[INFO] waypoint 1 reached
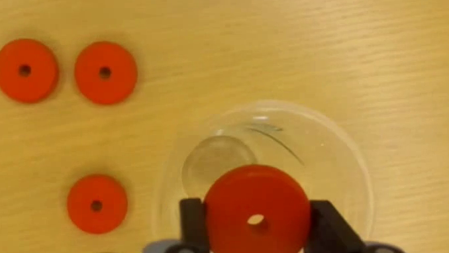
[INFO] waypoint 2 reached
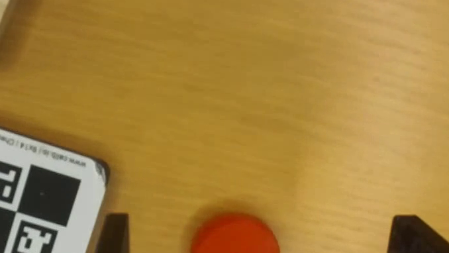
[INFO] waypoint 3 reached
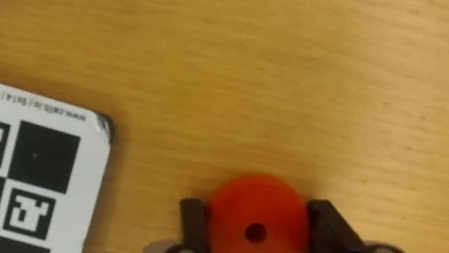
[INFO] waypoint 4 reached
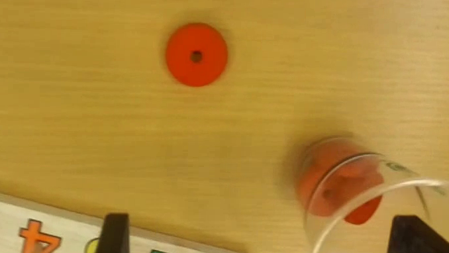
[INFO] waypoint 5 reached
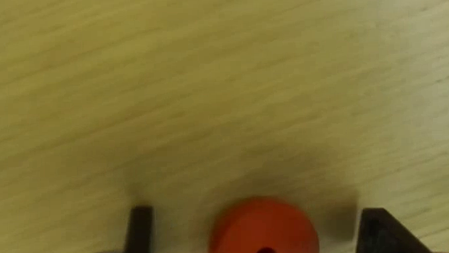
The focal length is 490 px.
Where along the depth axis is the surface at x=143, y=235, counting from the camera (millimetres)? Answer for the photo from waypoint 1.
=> Depth: 300 mm.
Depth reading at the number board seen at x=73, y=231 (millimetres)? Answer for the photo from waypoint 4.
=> 318 mm, roughly.
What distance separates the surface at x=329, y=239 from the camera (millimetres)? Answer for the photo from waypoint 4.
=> 353 mm from the camera.
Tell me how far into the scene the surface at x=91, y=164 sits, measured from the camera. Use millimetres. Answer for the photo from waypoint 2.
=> 182 mm from the camera.
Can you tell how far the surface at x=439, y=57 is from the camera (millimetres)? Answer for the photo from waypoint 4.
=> 314 mm from the camera.
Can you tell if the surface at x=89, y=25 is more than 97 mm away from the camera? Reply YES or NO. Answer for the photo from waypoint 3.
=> YES.
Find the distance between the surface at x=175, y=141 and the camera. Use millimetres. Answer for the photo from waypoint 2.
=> Looks like 191 mm.
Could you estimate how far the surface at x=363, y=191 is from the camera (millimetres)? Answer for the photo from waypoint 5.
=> 168 mm, roughly.
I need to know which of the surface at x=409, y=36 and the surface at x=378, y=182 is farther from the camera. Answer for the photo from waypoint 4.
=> That would be the surface at x=409, y=36.
